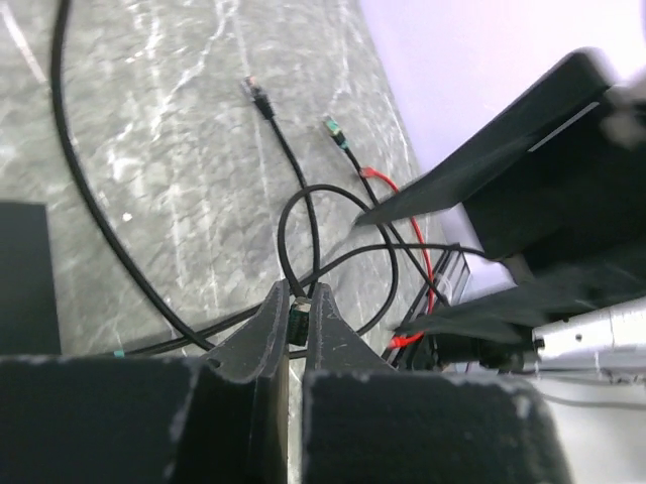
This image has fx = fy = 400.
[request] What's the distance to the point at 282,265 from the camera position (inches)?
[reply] 14.5
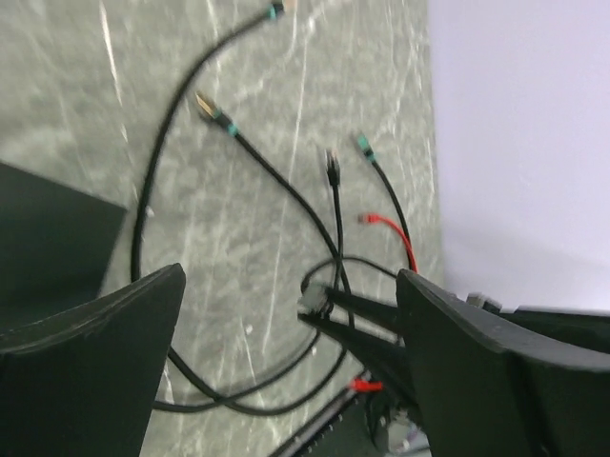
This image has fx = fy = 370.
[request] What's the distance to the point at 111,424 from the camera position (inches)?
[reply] 3.8
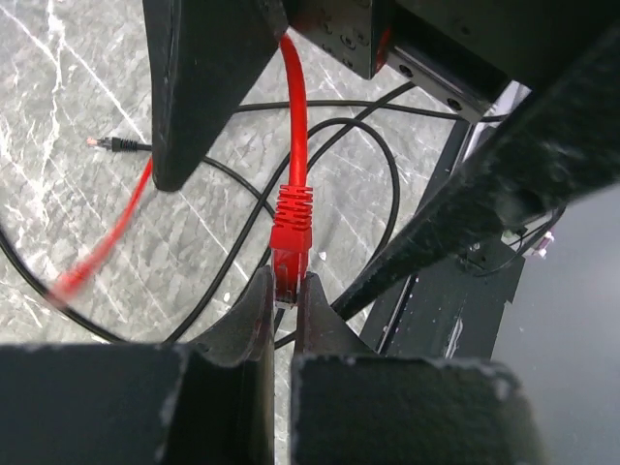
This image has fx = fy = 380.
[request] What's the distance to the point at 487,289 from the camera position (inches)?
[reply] 17.3
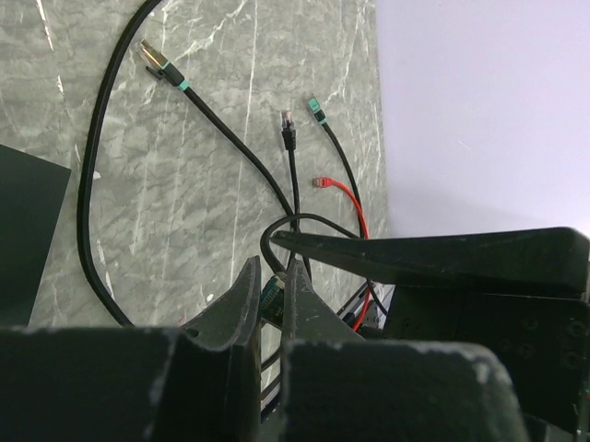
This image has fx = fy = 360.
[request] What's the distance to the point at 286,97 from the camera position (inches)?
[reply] 16.4
